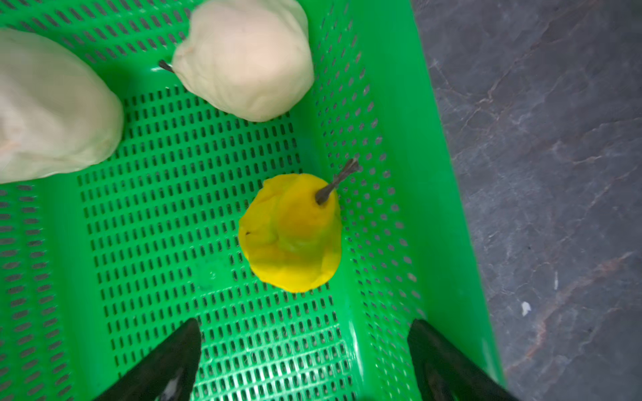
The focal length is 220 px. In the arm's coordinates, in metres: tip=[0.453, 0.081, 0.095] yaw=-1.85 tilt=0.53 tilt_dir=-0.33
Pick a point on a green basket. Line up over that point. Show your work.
Green basket: pixel (121, 255)
Going straight down, the gripper lands at: (309, 294)
Error right in the image ~ -0.142 m
Error up in the image ~ 0.016 m
Image right, in the arm's axes = (cos(yaw), sin(yaw)) = (cos(-1.85), sin(-1.85)) = (-0.276, -0.961)
Image up, in the arm's axes = (-sin(yaw), cos(yaw)) = (0.961, -0.276)
Move = error right * image right + error up * image up = -0.142 * (-0.276, -0.961) + 0.016 * (0.961, -0.276) = (0.055, 0.132) m
Target = tip + move = (0.453, 0.081) + (0.055, 0.132) = (0.508, 0.213) m
Length of the move = sqrt(0.055**2 + 0.132**2) = 0.143 m
Lined up before moving (within 0.02 m)? 0.143 >= 0.02, so no
